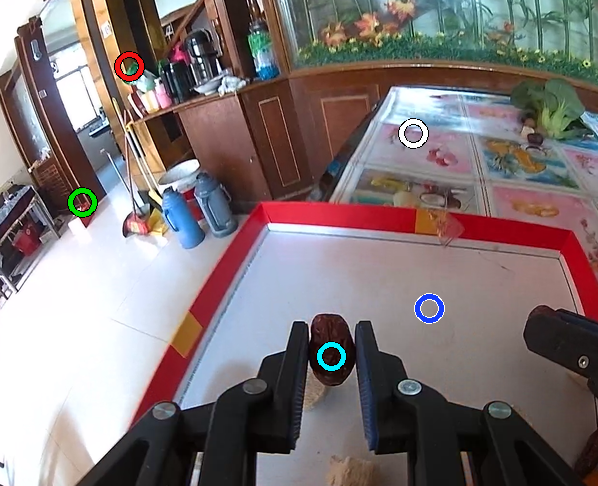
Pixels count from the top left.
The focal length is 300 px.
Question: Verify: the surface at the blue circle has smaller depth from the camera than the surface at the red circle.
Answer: Yes.

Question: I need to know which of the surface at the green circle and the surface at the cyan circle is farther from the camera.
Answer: surface at the green circle

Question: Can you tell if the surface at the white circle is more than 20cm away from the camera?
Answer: Yes.

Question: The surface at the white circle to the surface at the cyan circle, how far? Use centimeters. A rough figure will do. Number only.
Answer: 35

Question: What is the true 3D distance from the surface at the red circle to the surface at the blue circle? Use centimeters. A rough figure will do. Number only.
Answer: 190

